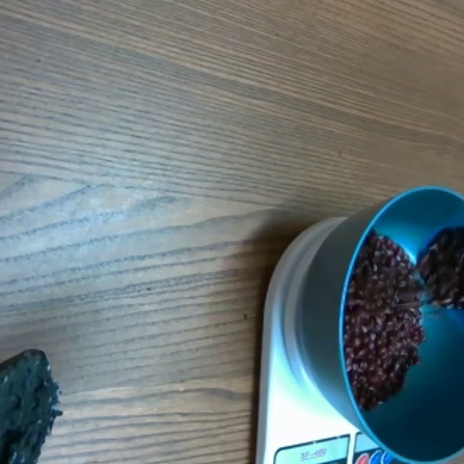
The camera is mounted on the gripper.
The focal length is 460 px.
Input: how far is the bowl located at (x=421, y=424) away from the gripper tips
Output: Roughly 25.7 centimetres.
Input: how much sideways and how much vertical for the gripper to target the scale located at (x=309, y=438)
Output: Right: 2.2 centimetres and down: 20.5 centimetres.
